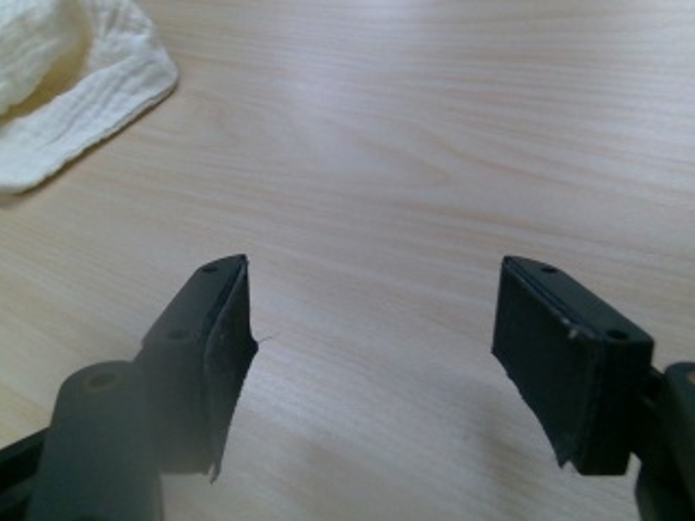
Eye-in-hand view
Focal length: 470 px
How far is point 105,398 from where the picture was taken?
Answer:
6.2 centimetres.
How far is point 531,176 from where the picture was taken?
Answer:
17.1 centimetres.
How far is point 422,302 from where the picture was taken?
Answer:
14.6 centimetres.
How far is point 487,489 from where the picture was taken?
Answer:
11.3 centimetres.
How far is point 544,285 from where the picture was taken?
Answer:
8.5 centimetres.
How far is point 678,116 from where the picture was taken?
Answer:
17.8 centimetres.
